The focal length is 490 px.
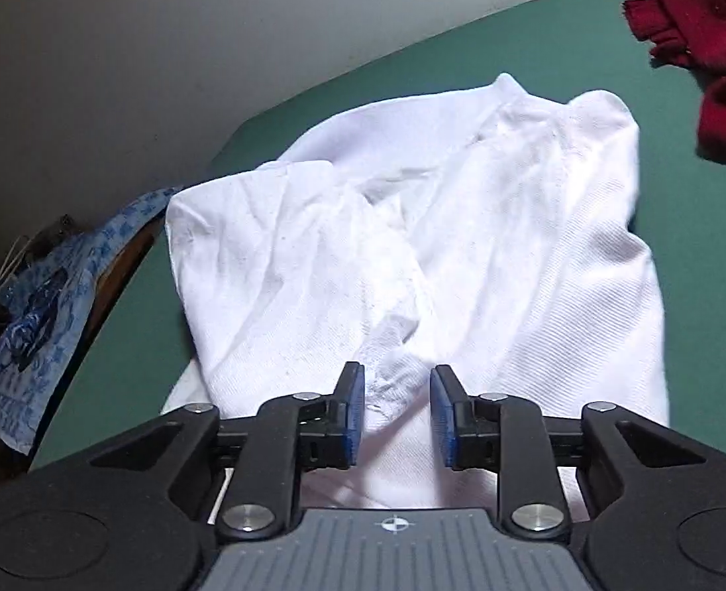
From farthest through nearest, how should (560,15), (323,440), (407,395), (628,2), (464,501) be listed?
(560,15), (628,2), (407,395), (464,501), (323,440)

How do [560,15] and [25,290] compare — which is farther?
[25,290]

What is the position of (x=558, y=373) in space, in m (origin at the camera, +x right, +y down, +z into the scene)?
(0.064, 0.026, 0.152)

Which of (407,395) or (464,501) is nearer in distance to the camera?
(464,501)

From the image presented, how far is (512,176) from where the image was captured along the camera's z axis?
0.222 metres

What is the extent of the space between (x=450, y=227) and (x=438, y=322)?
2.50 inches

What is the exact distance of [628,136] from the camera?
194mm

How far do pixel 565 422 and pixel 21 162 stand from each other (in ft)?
3.897

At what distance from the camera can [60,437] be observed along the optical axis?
1.200 feet

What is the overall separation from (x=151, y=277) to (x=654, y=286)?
17.39 inches

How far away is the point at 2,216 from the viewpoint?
43.73 inches

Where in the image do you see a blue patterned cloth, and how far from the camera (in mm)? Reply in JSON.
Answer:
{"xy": [83, 277], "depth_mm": 585}

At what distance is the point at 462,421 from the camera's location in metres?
0.100

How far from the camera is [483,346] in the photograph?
166 millimetres

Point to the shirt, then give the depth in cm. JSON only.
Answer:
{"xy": [458, 233], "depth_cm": 22.2}

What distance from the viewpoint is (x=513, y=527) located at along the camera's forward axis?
5.9 centimetres

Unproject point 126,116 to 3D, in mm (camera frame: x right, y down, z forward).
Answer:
(-396, -285, 712)

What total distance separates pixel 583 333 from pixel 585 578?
0.388 ft

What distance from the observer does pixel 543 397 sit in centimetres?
15.1
